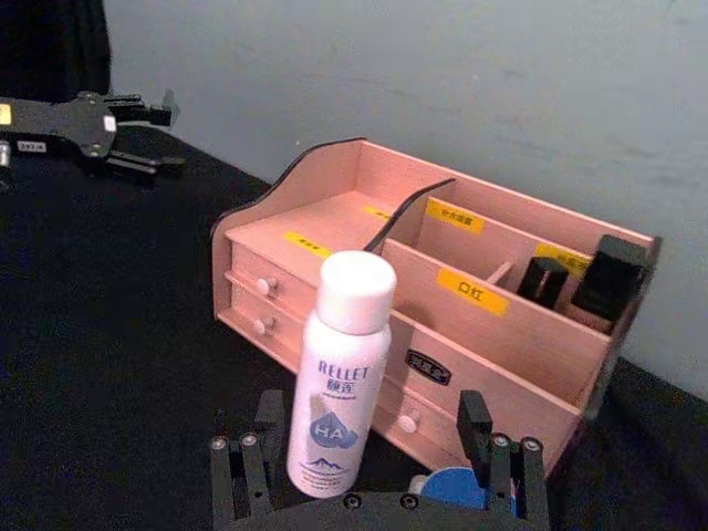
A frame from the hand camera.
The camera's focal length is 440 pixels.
* **distance from camera to the bottle at <337, 375>:** 20.3 cm.
* **the surface at <605, 217> depth value:** 39.9 cm.
* **front-most of the surface at <306, 510>, the blue lid at <447, 489>:** The surface at <306, 510>.
* **the surface at <229, 253> depth estimate:** 35.5 cm.
* **lens-to-surface at <483, 73> distance:** 42.8 cm.
* **camera depth of the surface at <240, 328>:** 36.1 cm.
* **viewer distance to the surface at <280, 76>:** 60.3 cm.
* **camera-to-surface at <616, 371> distance:** 38.5 cm.
